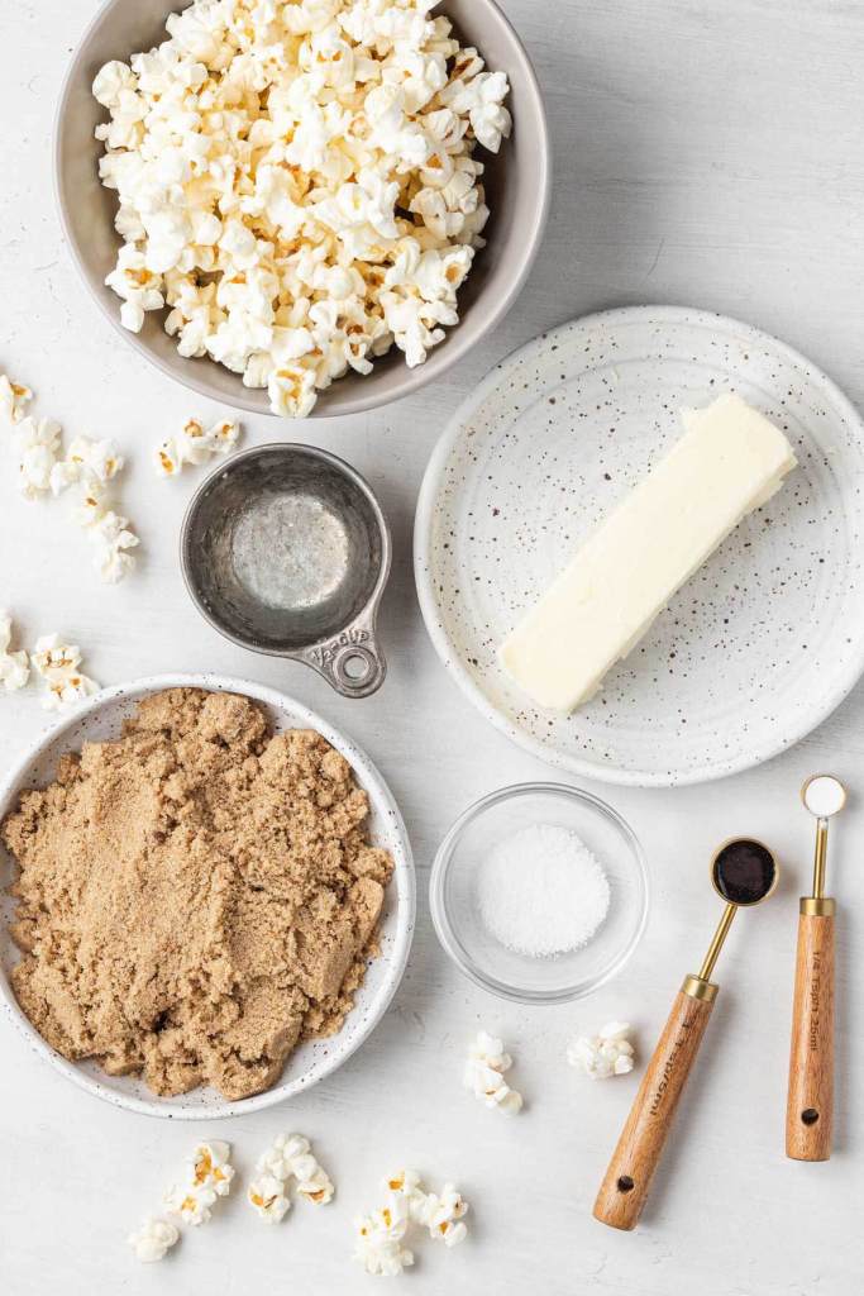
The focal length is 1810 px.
I'm curious how long the stick of butter is. Tell me briefly.
=> Roughly 11.6 cm.
How long is the measuring spoon with wooden handle located at x=681, y=1043 please? Answer in a sentence.
=> That's around 13.6 cm.
What is the direct line distance between the small glass bowl located at x=466, y=900 and the stick of butter located at x=645, y=552? Tell me briefly.
=> approx 13.6 cm
Set the gripper width for the small glass bowl located at x=466, y=900: how wide is it? Tell me briefly.
=> 7.4 cm, roughly.
